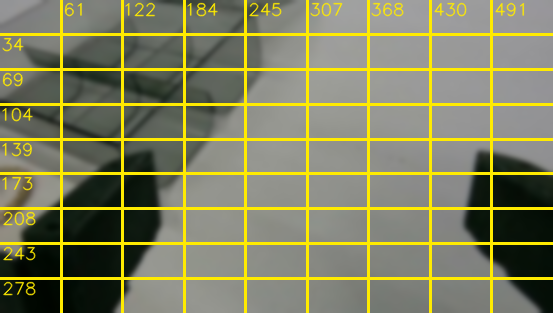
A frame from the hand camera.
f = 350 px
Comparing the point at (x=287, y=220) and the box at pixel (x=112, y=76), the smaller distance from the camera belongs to the point at (x=287, y=220).
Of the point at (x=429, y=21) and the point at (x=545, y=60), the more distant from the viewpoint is the point at (x=429, y=21).
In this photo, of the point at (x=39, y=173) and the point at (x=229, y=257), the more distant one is the point at (x=39, y=173).
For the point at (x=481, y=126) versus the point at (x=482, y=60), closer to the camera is the point at (x=481, y=126).
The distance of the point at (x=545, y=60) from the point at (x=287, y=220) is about 196 mm.
